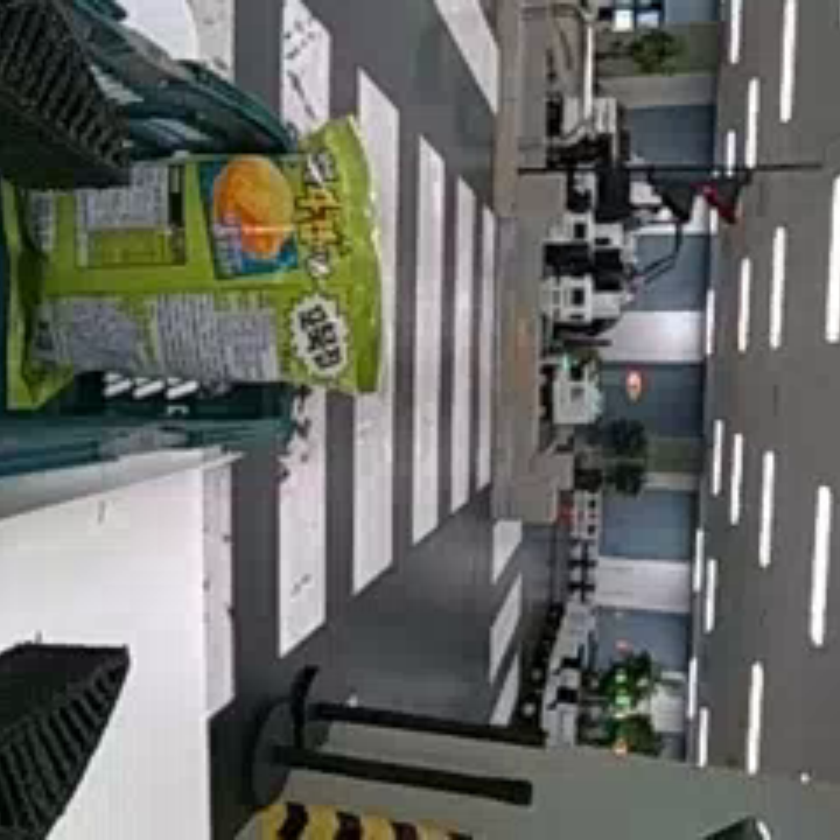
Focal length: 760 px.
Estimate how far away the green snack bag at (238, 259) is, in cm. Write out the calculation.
True size ≈ 22.5 cm
Edges: (13, 269), (377, 254)
Apparent size = √((377 - 13)² + (269 - 254)²) = 364 px
Distance = focal length · true size / apparent size = 760 · 22.5 / 364 = 47.0 cm
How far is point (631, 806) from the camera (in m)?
2.604
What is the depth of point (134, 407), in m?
0.535
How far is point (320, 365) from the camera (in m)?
0.462
